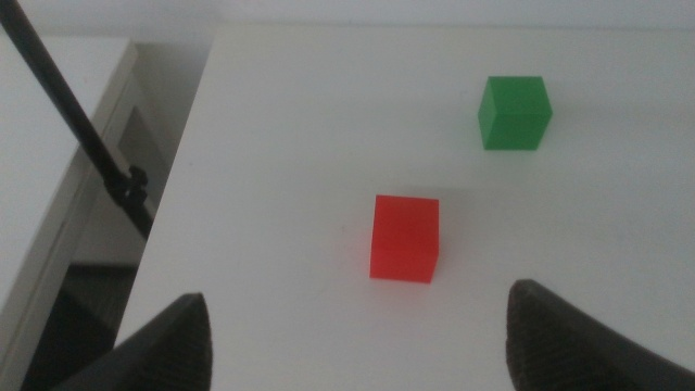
Operator: Width of the green cube seen at (x=515, y=113) greater than 40 mm? (Y/N)
Robot: Y
